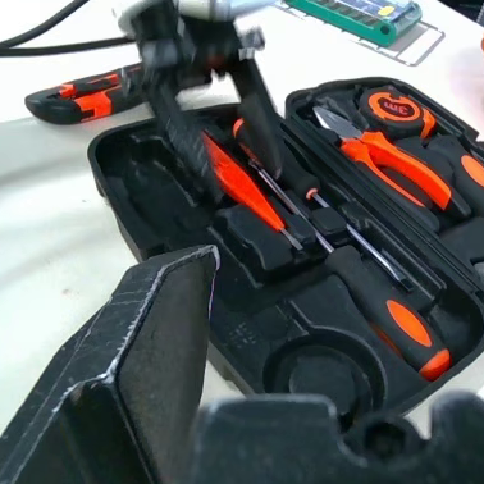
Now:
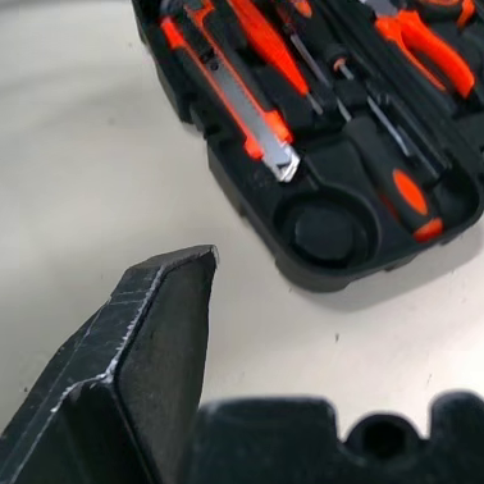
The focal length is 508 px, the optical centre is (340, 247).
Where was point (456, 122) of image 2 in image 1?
[441, 237]
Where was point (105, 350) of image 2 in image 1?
on the gripper
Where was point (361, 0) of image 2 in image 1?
[324, 127]
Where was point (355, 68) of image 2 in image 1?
[329, 195]
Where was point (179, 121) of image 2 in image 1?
hidden
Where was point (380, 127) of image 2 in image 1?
[364, 254]
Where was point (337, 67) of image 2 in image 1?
[310, 196]
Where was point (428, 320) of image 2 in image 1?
hidden
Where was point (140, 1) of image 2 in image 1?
[95, 155]
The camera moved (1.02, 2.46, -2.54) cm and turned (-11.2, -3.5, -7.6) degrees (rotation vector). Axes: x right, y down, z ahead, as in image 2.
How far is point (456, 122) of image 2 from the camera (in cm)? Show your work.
Match in image 1: (441, 237)
Lens distortion: small
Without the rotation = (441, 237) rotated by (11.2, 3.5, 7.6) degrees = (483, 152)
Parallax in y = 152 − 122 = 30 px
Pixels from centre = 152 − 247 = -95 px
Depth = (focal length × move down − pixels from centre × move ahead) / parallax = (508 × 2.46 − (-95) × (-2.54)) / 30 = (1249.68 − 241.3) / 30 = 1008.38 / 30 = 33.6 cm
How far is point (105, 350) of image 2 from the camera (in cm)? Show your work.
Match in image 1: it moves with the camera, so can't triangulate
Depth ≈ 6.3 cm
